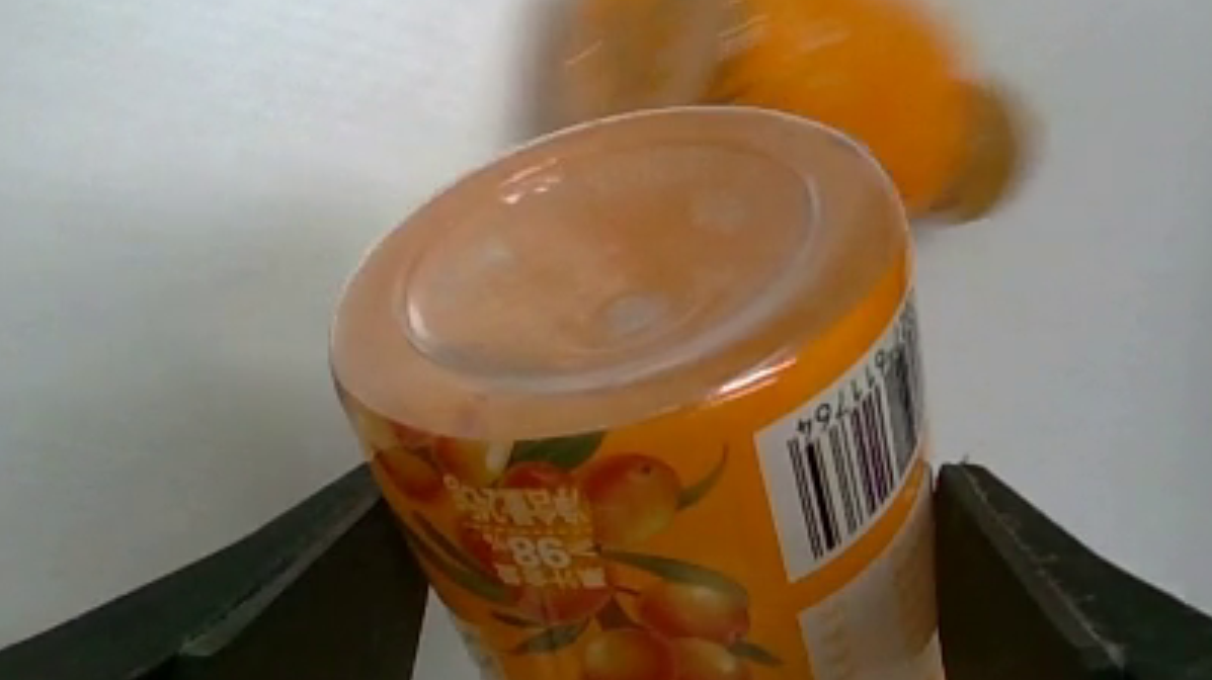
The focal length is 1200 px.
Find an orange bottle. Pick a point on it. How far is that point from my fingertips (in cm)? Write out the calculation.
Where the fingertips would meet: pixel (681, 486), depth ≈ 14.9 cm
Orange bottle: pixel (630, 371), depth ≈ 10.6 cm
Ahead = object depth - fingertip depth = 10.6 - 14.9 = -4.3 cm
Right of the fingertips ≈ -0.3 cm
Down from the fingertips ≈ -1.5 cm
Distance = √(ahead² + right² + down²) = √((-4.3)² + (-0.3)² + (-1.5)²) = 4.6 cm
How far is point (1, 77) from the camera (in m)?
0.239
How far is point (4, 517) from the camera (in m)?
0.244
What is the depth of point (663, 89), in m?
0.243
